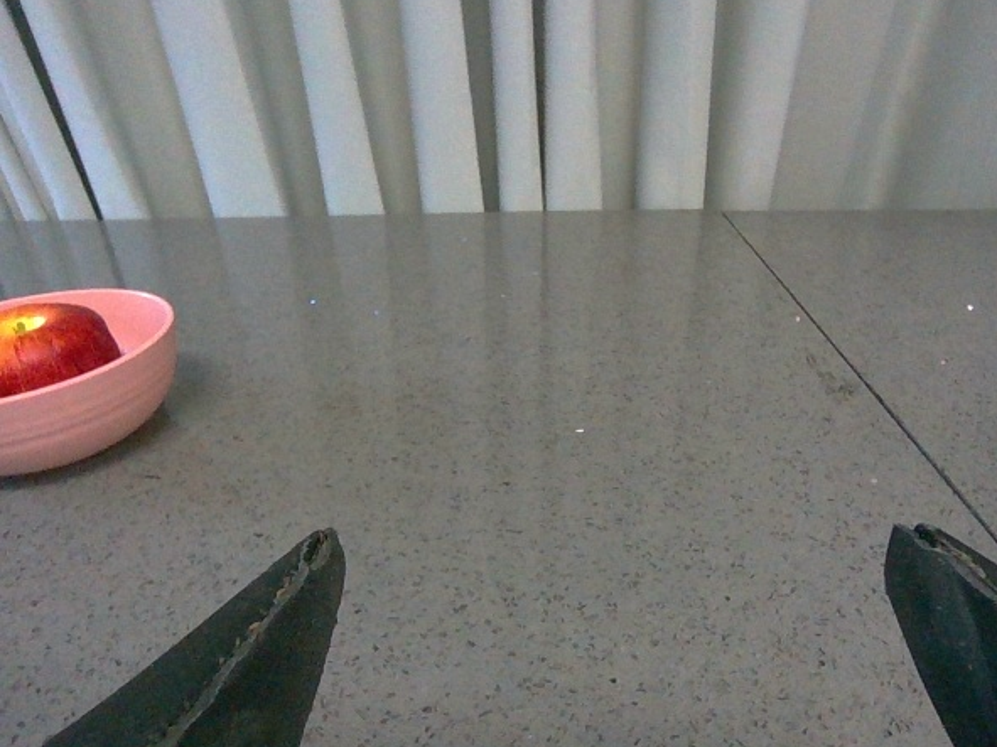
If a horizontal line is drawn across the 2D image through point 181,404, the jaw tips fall below it.
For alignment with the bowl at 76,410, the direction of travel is left.
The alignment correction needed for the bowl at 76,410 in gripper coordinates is 21.1 centimeters to the left and 8.3 centimeters down.
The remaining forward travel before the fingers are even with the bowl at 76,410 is 17.1 centimeters.
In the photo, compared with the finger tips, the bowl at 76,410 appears higher.
